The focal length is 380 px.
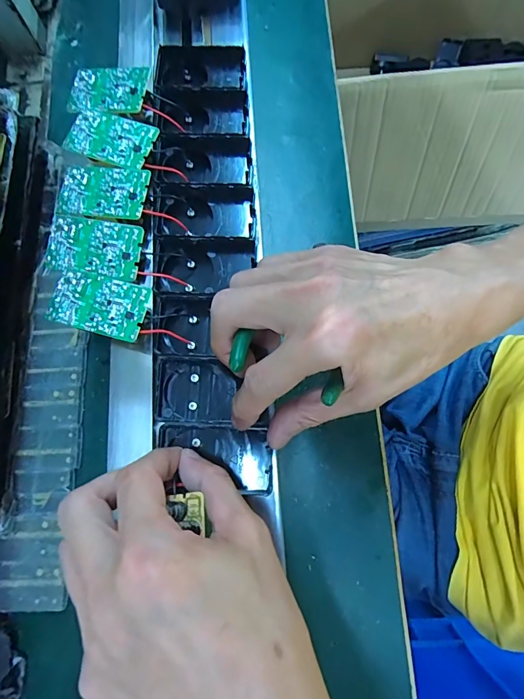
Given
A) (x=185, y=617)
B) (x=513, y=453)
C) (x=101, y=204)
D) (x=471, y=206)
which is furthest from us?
(x=471, y=206)

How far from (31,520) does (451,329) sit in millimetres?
327

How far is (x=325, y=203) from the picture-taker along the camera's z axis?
361 mm

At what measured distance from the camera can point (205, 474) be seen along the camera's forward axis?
0.21 meters

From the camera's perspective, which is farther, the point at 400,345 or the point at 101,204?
the point at 101,204

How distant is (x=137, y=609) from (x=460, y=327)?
7.59 inches

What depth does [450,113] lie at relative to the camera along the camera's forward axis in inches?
18.23

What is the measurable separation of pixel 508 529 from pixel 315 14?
0.54 metres

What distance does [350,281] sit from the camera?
0.19m

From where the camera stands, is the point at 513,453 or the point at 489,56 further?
the point at 489,56

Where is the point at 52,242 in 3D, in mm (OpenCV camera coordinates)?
(-142, -73, 262)

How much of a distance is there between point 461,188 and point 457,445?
360 mm

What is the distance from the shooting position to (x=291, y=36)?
40.8 centimetres

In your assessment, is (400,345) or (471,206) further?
(471,206)

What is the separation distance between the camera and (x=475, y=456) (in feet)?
1.25

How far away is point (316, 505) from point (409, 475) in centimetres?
15.4

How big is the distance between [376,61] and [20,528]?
0.98 meters

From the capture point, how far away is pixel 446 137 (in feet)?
1.59

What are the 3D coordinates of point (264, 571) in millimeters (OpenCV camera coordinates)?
(1, 98, 170)

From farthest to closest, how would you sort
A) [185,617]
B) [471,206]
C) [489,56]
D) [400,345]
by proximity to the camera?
[489,56] → [471,206] → [400,345] → [185,617]

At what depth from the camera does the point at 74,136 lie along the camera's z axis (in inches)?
11.05

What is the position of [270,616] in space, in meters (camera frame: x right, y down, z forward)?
(0.004, 0.109, 0.157)

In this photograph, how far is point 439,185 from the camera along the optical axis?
0.54 m
